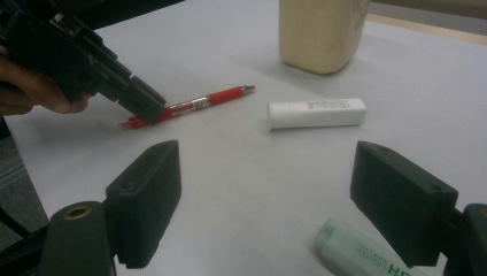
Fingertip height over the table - 8.1 centimetres.
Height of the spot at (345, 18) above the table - 7.0 centimetres.
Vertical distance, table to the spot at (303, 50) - 3.0 centimetres.
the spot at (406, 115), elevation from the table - 0.0 centimetres.
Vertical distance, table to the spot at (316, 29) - 5.7 centimetres.
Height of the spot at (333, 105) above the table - 2.1 centimetres.
